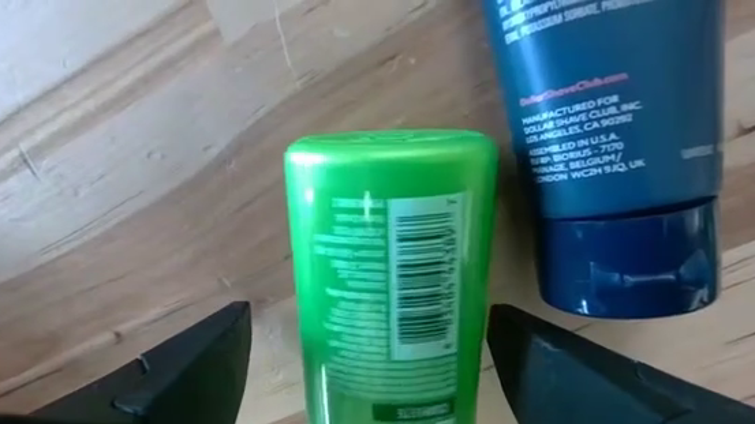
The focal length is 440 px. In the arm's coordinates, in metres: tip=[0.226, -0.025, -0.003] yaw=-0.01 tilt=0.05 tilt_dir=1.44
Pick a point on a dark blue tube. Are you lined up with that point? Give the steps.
Dark blue tube: at (613, 150)
Where the gripper would land: (370, 326)
Offset right in the image: about 0.035 m
Offset up in the image: about 0.044 m
Image right, in the arm's axes = (cos(yaw), sin(yaw)) = (cos(-0.01), sin(-0.01)) = (1.000, -0.010)
Image up, in the arm's axes = (-sin(yaw), cos(yaw)) = (0.010, 1.000)
Move = offset right * image right + offset up * image up = 0.035 * (1.000, -0.010) + 0.044 * (0.010, 1.000) = (0.035, 0.044) m
Target = tip + move = (0.226, -0.025) + (0.035, 0.044) = (0.261, 0.019) m
Length of the move = sqrt(0.035^2 + 0.044^2) = 0.056 m
Lined up (within 0.02 m)? 0.056 >= 0.02, so no
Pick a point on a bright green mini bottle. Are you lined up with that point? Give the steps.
Bright green mini bottle: at (388, 286)
Where the gripper would land: (370, 326)
Offset right in the image: about 0.000 m
Offset up in the image: about 0.023 m
Image right, in the arm's axes = (cos(yaw), sin(yaw)) = (cos(-0.01), sin(-0.01)) = (1.000, -0.010)
Image up, in the arm's axes = (-sin(yaw), cos(yaw)) = (0.010, 1.000)
Move = offset right * image right + offset up * image up = 0.000 * (1.000, -0.010) + 0.023 * (0.010, 1.000) = (0.000, 0.023) m
Target = tip + move = (0.226, -0.025) + (0.000, 0.023) = (0.226, -0.002) m
Length of the move = sqrt(0.000^2 + 0.023^2) = 0.023 m
Lined up (within 0.02 m)? 0.023 >= 0.02, so no
